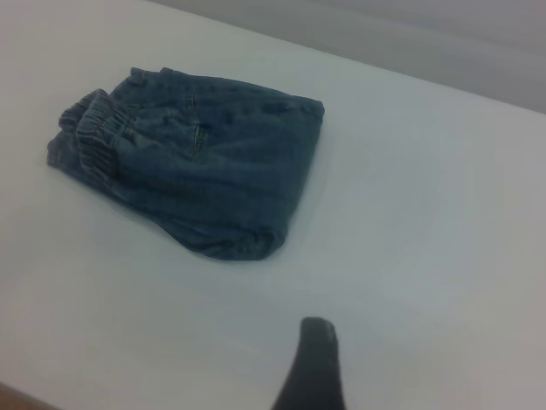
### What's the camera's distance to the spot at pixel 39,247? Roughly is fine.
It's about 54 cm away.

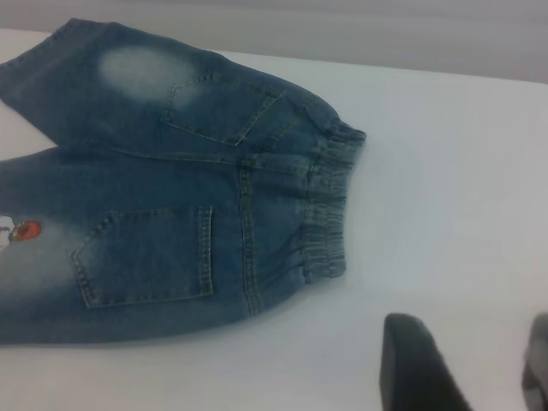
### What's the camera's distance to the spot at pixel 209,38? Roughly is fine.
It's about 86 cm away.

